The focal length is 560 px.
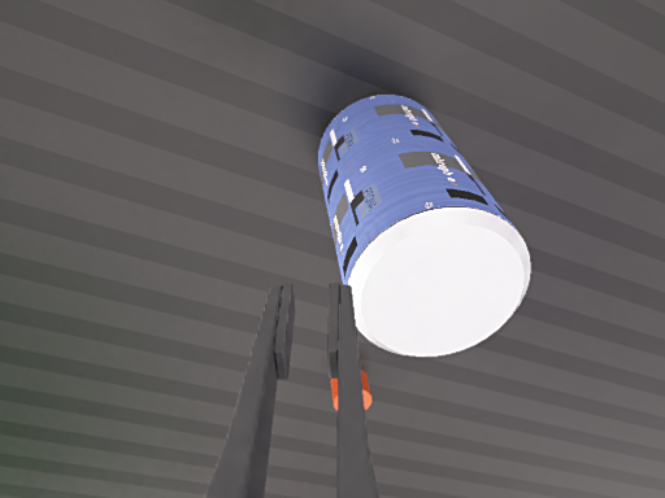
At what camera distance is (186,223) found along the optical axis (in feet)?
1.007

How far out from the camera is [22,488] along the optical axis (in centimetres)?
41.3

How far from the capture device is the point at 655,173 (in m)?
0.323

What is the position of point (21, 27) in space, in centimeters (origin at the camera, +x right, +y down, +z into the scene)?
(-13.6, -9.7, 24.5)

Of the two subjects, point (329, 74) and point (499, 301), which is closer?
point (499, 301)

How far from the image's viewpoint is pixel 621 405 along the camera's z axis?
439 mm

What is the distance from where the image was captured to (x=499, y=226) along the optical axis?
0.184 meters

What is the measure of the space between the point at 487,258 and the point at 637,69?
17.2 cm

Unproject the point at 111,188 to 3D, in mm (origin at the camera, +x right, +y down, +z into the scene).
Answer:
(-115, -31, 291)

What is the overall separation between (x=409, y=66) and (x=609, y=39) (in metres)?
0.100

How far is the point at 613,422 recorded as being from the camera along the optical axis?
449 mm

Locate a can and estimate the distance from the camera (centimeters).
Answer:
(417, 231), 18.0 centimeters

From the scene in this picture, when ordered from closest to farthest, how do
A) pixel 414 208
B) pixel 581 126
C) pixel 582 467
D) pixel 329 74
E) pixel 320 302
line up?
pixel 414 208 < pixel 329 74 < pixel 581 126 < pixel 320 302 < pixel 582 467

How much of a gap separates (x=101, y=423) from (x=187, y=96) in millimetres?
242

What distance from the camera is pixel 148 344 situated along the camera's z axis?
351 mm

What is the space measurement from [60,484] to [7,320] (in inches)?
6.24

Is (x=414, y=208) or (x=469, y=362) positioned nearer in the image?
(x=414, y=208)

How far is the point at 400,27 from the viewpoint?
0.262m
